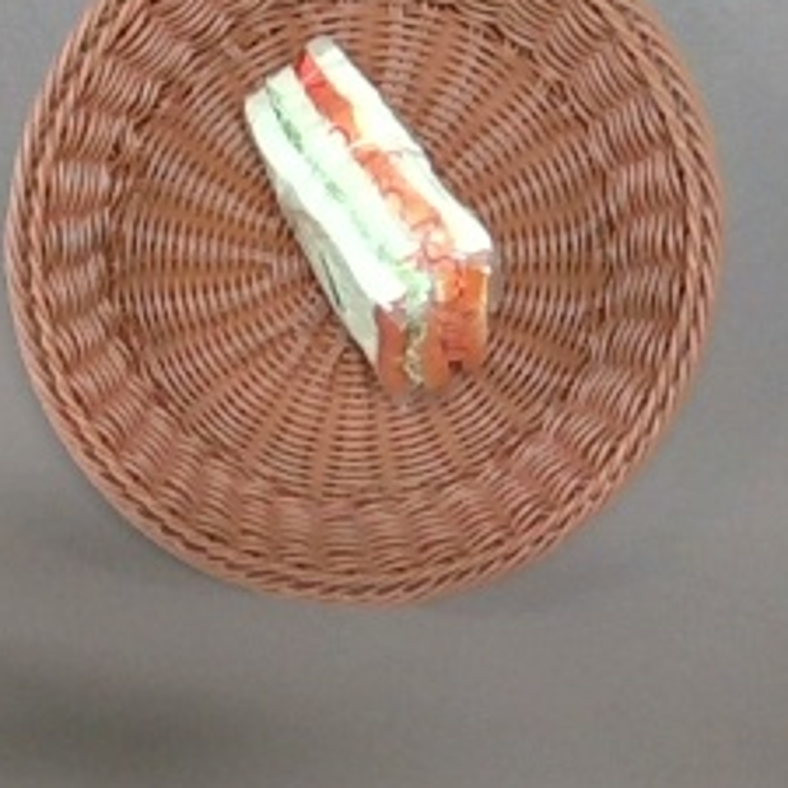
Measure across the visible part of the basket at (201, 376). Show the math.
Real size ≈ 28.9 cm
Edge pixels: (8, 236), (719, 236)
Size in pixels = 719 - 8 = 711 px
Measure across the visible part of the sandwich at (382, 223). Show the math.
Real size ≈ 14.8 cm
Edge pixels: (288, 67), (468, 367)
Size in pixels = √((468 - 288)² + (367 - 67)²) = 350 px
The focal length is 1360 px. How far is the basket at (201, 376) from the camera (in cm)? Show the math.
Distance = focal length × real size / size in pixels = 1360 × 28.9 / 711 = 55.3 cm
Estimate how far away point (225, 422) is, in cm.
61.7
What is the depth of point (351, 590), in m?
0.595
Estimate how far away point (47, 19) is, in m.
0.587
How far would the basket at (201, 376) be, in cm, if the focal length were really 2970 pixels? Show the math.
Distance = focal length × real size / size in pixels = 2970 × 28.9 / 711 = 120.7 cm
